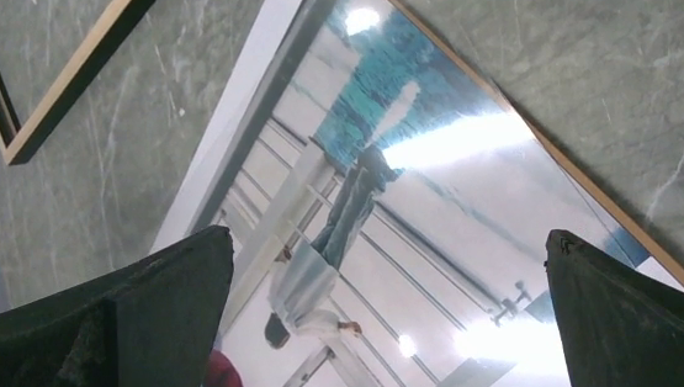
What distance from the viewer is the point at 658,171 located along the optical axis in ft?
0.743

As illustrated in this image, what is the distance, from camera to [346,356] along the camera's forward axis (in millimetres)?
376

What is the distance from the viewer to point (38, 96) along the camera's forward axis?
0.615 m

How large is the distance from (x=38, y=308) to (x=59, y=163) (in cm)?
58.0

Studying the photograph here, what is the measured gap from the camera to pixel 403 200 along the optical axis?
12.51 inches

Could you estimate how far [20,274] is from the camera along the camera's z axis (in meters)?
0.755

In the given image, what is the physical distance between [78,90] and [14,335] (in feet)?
1.727

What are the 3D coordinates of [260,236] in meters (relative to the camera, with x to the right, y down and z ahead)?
(-0.059, 0.031, 0.411)

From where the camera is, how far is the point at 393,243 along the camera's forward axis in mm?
329

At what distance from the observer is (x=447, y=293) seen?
12.20 inches

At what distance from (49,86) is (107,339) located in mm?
582

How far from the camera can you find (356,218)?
34.5 cm

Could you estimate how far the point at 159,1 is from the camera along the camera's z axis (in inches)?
17.39

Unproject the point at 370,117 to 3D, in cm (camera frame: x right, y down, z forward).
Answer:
(1.8, -4.6, 32.1)

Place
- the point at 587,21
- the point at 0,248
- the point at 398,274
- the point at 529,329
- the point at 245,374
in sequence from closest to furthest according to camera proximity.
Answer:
the point at 587,21 → the point at 529,329 → the point at 398,274 → the point at 245,374 → the point at 0,248

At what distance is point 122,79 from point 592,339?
483 mm

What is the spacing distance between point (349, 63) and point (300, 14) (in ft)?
0.164

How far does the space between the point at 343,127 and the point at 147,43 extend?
223mm

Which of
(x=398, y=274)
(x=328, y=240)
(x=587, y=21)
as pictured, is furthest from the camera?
(x=328, y=240)

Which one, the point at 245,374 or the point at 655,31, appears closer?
the point at 655,31

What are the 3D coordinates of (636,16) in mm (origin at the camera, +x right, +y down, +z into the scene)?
(130, -78, 219)

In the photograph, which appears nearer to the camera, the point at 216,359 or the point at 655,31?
the point at 655,31

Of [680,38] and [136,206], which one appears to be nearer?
[680,38]
